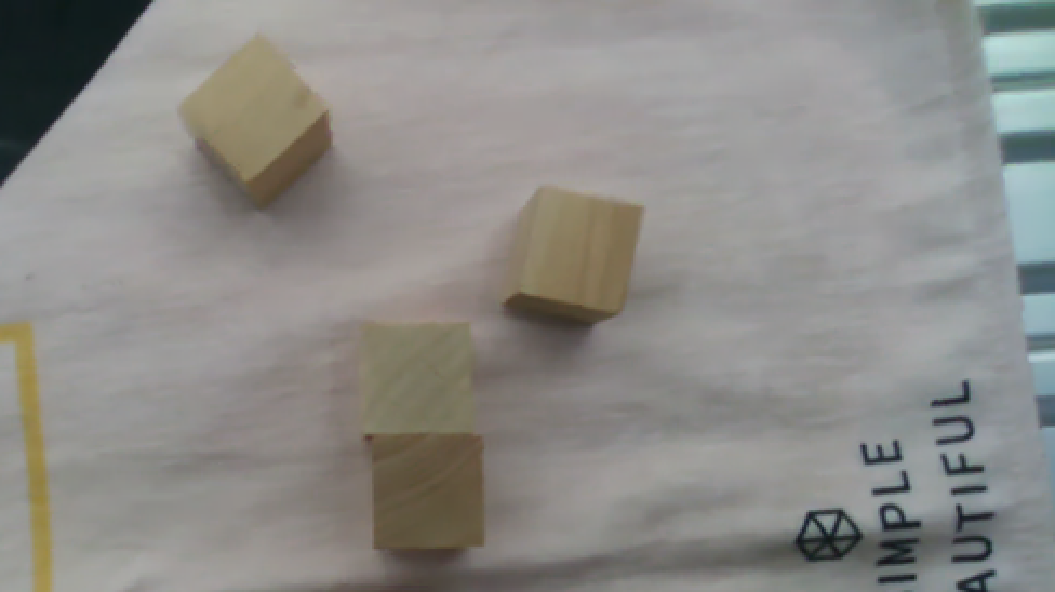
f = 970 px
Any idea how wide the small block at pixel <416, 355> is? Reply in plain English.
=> It's about 2.9 cm across.
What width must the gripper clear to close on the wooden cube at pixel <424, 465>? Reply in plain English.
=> I'd put it at 2.9 cm.
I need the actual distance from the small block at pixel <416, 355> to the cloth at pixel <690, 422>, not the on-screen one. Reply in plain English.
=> roughly 8.8 cm
